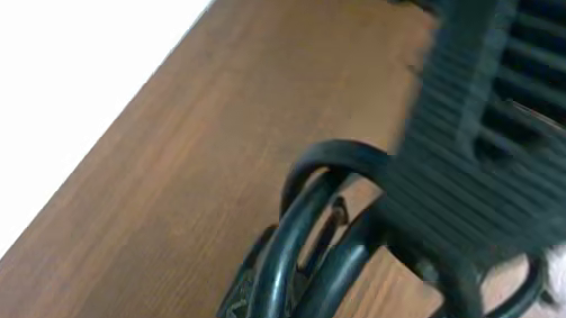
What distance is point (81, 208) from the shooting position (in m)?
0.451

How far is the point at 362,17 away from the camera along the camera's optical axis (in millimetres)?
511

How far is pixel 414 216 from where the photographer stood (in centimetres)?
5.6

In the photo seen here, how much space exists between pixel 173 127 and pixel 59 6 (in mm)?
188

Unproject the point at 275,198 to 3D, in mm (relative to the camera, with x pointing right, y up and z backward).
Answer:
(-9, -43, -396)

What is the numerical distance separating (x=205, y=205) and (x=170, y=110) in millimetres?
165

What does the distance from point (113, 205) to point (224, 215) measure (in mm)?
150

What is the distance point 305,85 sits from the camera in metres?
0.471

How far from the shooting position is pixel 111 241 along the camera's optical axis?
0.417m

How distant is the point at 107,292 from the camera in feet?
1.263

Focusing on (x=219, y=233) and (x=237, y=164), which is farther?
(x=237, y=164)

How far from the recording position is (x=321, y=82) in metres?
0.467

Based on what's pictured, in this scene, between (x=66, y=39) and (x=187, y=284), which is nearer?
(x=187, y=284)

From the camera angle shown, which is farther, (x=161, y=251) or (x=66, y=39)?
(x=66, y=39)

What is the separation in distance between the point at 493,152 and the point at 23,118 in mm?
493

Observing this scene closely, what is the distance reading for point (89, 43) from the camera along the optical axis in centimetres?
45.6

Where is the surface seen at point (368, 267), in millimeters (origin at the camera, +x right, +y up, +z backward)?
(79, -101, -338)

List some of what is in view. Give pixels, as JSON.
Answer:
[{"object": "cables", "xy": [292, 228]}]
